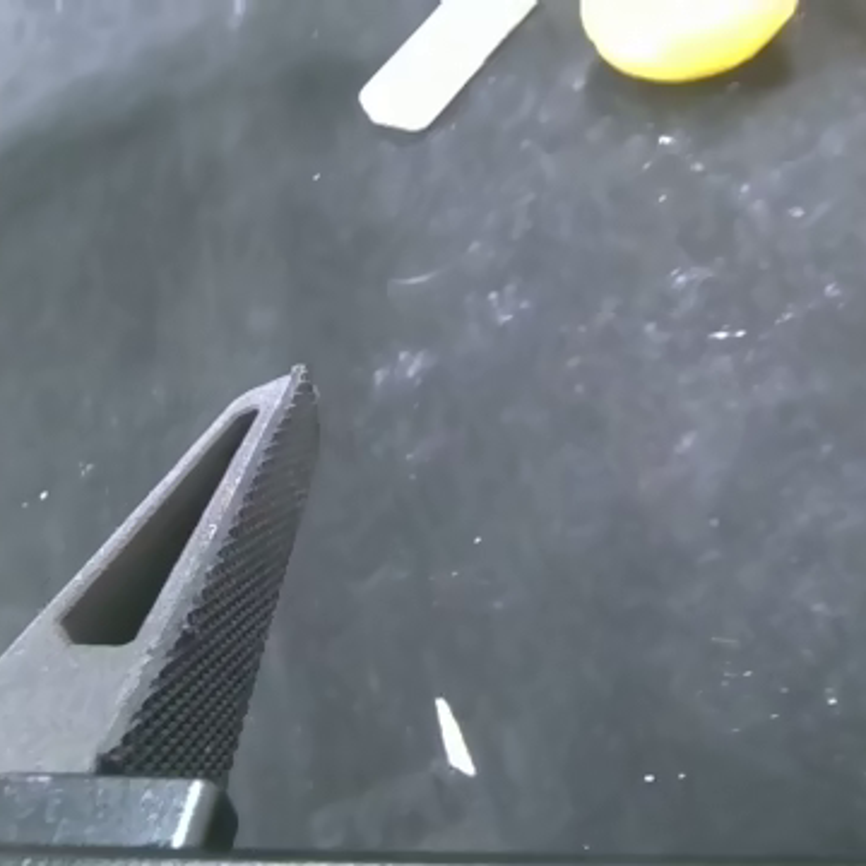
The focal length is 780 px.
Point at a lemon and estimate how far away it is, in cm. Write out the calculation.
Location: (672, 39)
Edges: (590, 40), (770, 40)
Span in the image = 770 - 590 = 180 px
True span ≈ 7.1 cm
Distance = focal length · true span / span in the image = 780 · 7.1 / 180 = 30.8 cm
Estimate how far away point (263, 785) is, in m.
0.225
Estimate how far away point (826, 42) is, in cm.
31.5
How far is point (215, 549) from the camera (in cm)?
9.3
